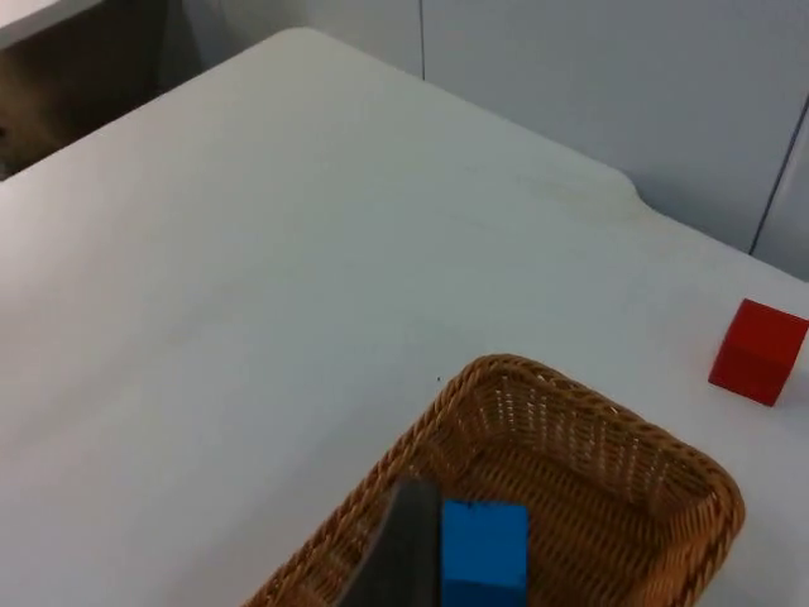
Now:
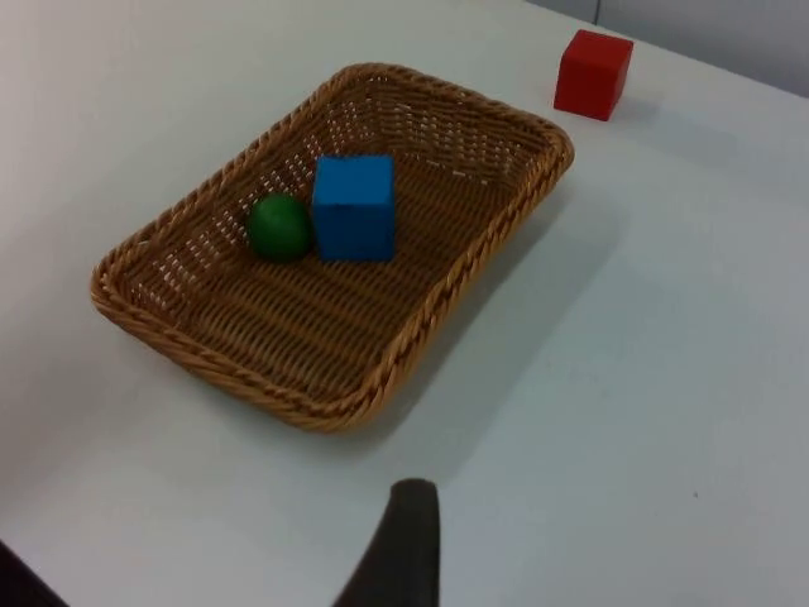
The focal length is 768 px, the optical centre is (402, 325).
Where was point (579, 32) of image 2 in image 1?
[744, 302]
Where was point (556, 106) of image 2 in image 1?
[711, 381]
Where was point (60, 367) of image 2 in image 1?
out of view
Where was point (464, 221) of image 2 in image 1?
[606, 564]
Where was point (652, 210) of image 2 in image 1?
out of view
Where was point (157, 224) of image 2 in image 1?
[264, 590]
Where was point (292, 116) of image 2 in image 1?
[416, 432]
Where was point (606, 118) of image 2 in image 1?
[771, 402]
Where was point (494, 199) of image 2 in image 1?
[642, 529]
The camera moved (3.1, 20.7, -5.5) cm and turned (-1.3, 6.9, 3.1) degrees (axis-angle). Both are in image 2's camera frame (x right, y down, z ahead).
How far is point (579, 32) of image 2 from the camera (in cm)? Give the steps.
In image 1: (744, 302)
Lens distortion: small
Corrected for the turn = (744, 302) rotated by (1.3, -6.9, -3.1) degrees = (637, 271)
Disparity in y = 271 - 32 = 239 px
Pixels from centre = 271 - 325 = -54 px
Depth = (focal length * move down - pixels from centre * move ahead) / disparity = (768 * 20.7 - (-54) * (-5.5)) / 239 = (15897.6 - 297) / 239 = 15600.6 / 239 = 65.3 cm
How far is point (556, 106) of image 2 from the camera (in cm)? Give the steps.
In image 1: (711, 381)
Lens distortion: small
Corrected for the turn = (711, 381) rotated by (1.3, -6.9, -3.1) degrees = (610, 348)
Disparity in y = 348 - 106 = 242 px
Pixels from centre = 348 - 325 = 23 px
Depth = (focal length * move down - pixels from centre * move ahead) / disparity = (768 * 20.7 - 23 * (-5.5)) / 242 = (15897.6 - (-126.5)) / 242 = 16024.1 / 242 = 66.2 cm
